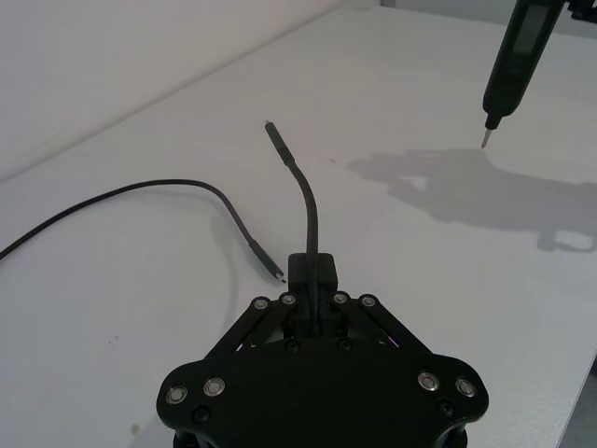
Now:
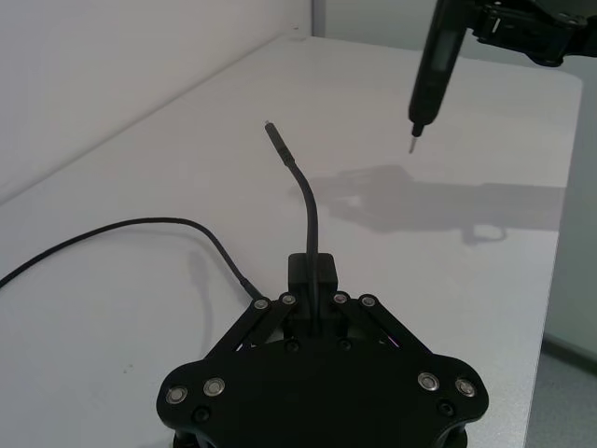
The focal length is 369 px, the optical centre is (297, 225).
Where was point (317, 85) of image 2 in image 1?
[374, 59]
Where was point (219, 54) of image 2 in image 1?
[275, 23]
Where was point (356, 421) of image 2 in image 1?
on the gripper
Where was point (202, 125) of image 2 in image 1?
[243, 97]
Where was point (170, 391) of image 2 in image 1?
on the gripper
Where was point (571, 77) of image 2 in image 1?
out of view
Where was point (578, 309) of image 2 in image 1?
out of view
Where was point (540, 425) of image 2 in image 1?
out of view
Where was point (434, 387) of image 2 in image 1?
on the gripper
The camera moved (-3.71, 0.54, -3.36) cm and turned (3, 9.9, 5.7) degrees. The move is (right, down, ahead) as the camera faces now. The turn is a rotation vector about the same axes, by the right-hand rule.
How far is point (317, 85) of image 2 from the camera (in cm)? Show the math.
In image 1: (374, 59)
Lens distortion: small
With the camera's turn undone = (374, 59) rotated by (-3, -9.9, -5.7) degrees = (293, 81)
Parallax in x = 293 - 317 = -24 px
Pixels from centre = 293 - 297 = -4 px
Depth = (focal length × move right - pixels from centre × move ahead) / parallax = (369 × (-3.71) - (-4) × (-3.36)) / (-24) = (-1368.99 - 13.44) / (-24) = -1382.43 / (-24) = 57.6 cm
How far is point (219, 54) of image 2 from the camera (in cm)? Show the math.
In image 1: (275, 23)
Lens distortion: small
With the camera's turn undone = (275, 23) rotated by (-3, -9.9, -5.7) degrees = (192, 48)
Parallax in x = 192 - 219 = -27 px
Pixels from centre = 192 - 297 = -105 px
Depth = (focal length × move right - pixels from centre × move ahead) / parallax = (369 × (-3.71) - (-105) × (-3.36)) / (-27) = (-1368.99 - 352.8) / (-27) = -1721.79 / (-27) = 63.8 cm
